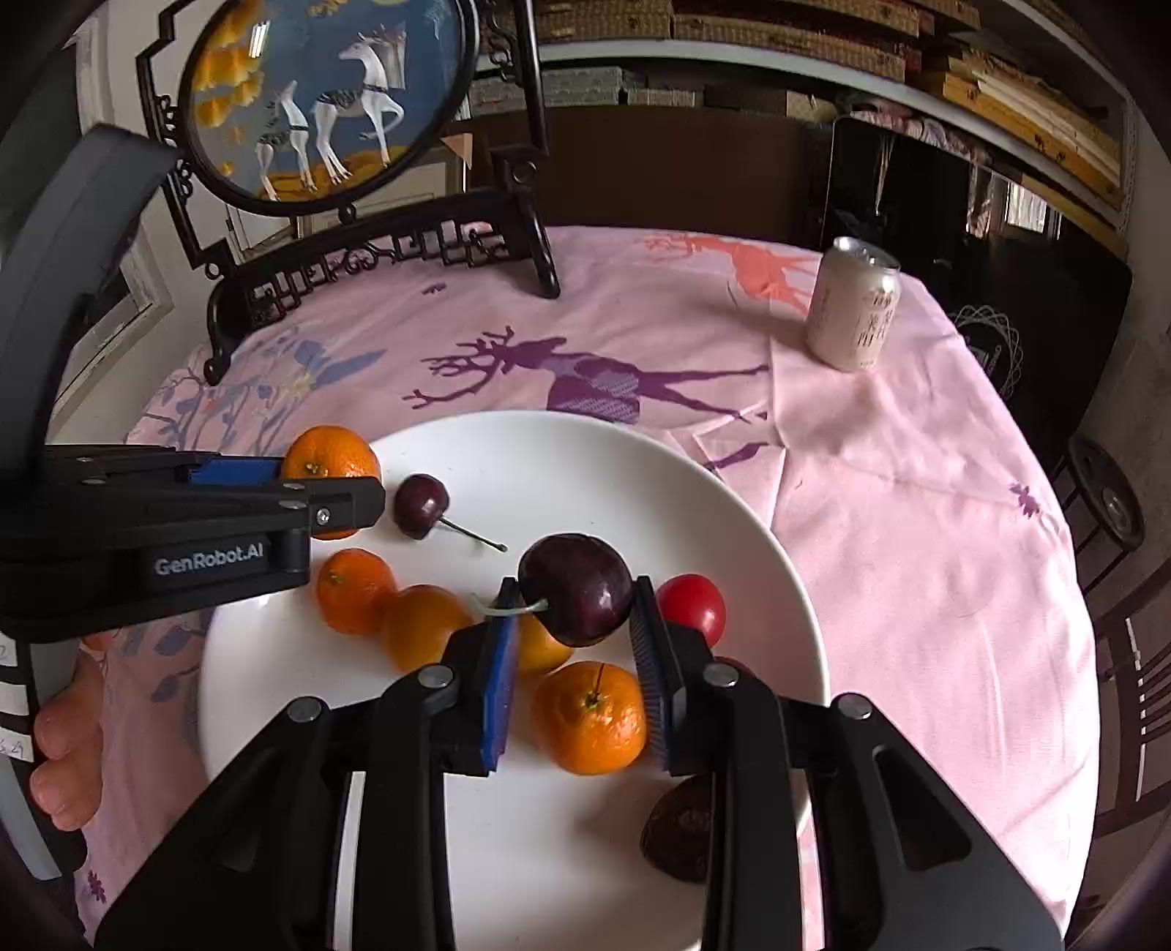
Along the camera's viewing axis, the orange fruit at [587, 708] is twelve centimetres out.
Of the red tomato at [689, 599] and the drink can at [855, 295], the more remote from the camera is the drink can.
